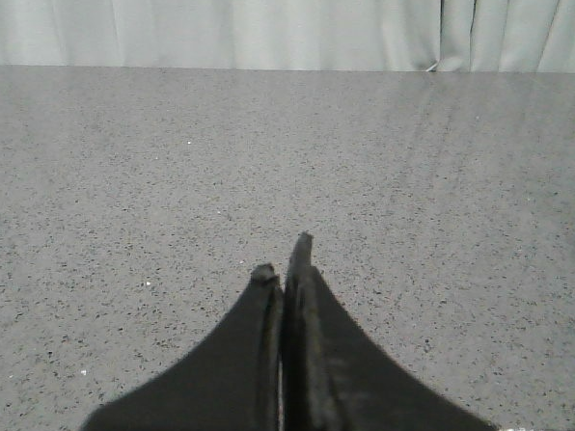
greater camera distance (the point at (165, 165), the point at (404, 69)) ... the point at (404, 69)
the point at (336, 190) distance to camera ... 47.5 centimetres
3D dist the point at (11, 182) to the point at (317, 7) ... 51.1 centimetres
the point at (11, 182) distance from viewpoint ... 47.1 centimetres
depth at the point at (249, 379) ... 6.6 centimetres
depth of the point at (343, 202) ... 45.5 centimetres
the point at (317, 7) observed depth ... 73.6 centimetres
